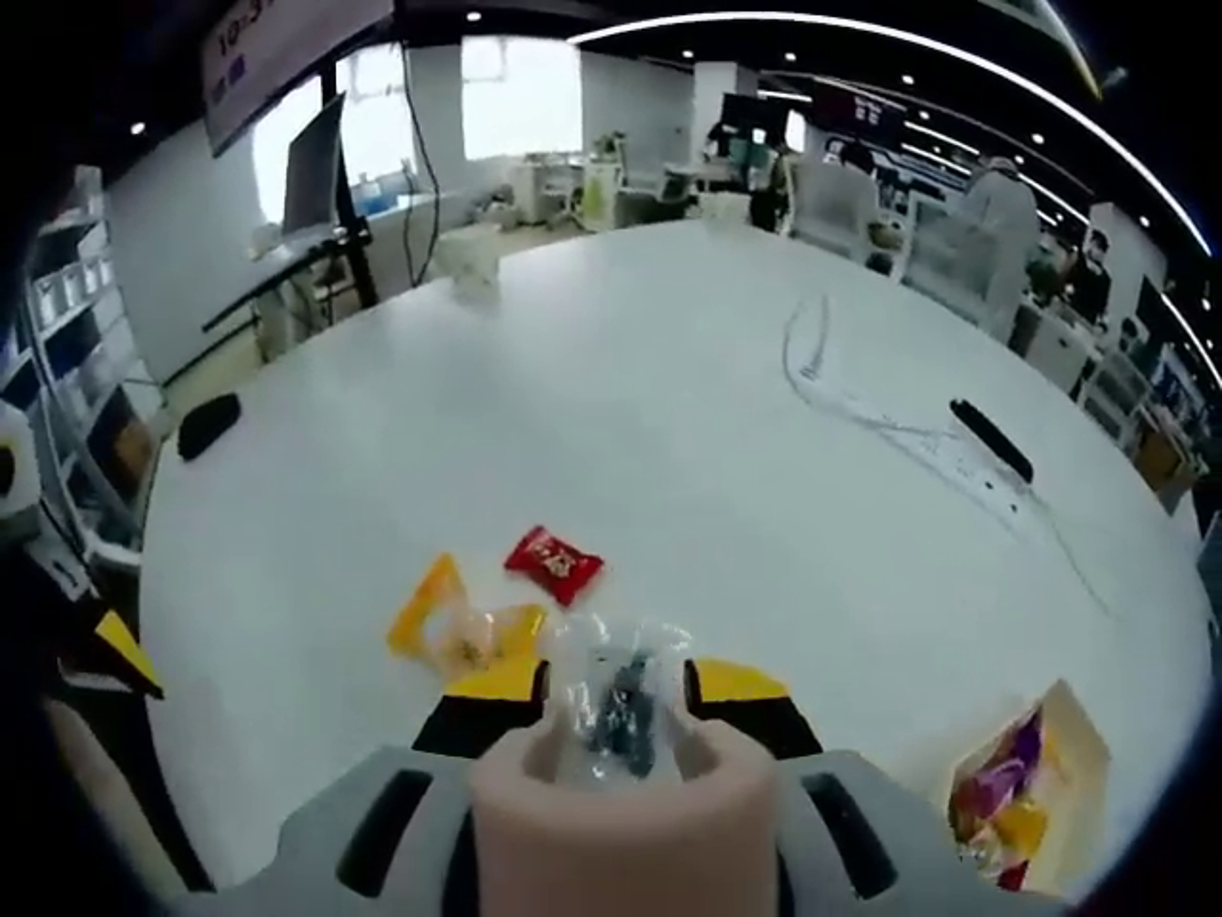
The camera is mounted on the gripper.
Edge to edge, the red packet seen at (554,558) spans 2.4cm.
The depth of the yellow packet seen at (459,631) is 14.6cm.
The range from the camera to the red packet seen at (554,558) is 18.3cm.
